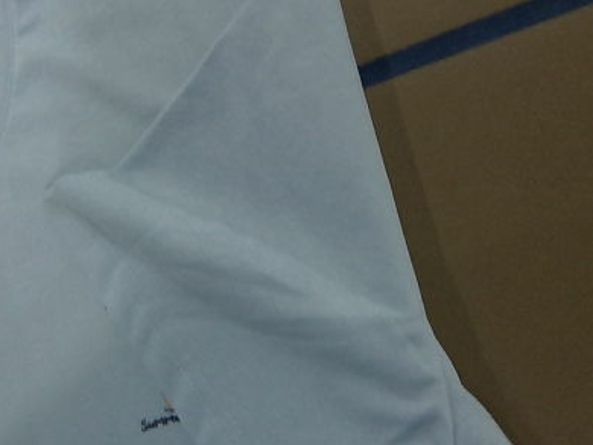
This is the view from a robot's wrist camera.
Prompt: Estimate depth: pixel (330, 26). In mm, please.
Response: Looks like 284 millimeters.

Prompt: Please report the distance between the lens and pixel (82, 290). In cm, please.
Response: The depth is 32.7 centimeters.

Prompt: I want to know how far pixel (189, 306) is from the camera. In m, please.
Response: 0.314 meters.

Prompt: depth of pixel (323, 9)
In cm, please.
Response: The camera is 28.4 centimeters from pixel (323, 9).

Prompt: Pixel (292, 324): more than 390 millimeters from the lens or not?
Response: no

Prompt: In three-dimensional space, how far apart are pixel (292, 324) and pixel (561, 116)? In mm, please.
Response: 136 millimeters or so.

